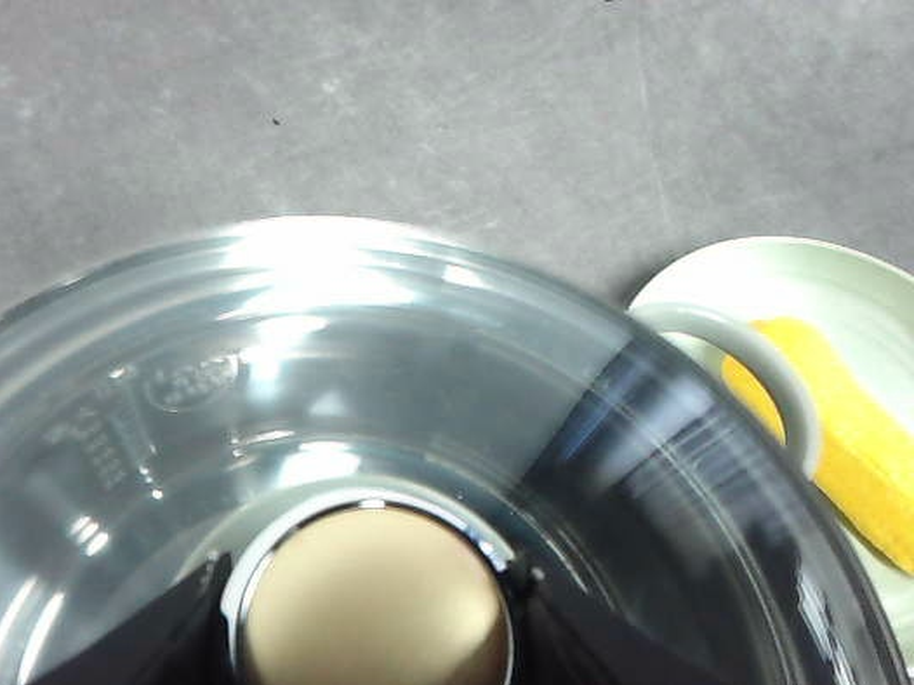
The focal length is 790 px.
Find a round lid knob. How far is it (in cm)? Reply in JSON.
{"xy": [379, 656], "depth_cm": 10.8}
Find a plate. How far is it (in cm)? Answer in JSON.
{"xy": [850, 294], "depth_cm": 39.4}
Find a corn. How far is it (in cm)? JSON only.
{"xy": [866, 470], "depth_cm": 34.3}
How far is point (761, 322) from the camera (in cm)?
37.6
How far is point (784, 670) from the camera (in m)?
0.187
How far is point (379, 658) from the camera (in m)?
0.108
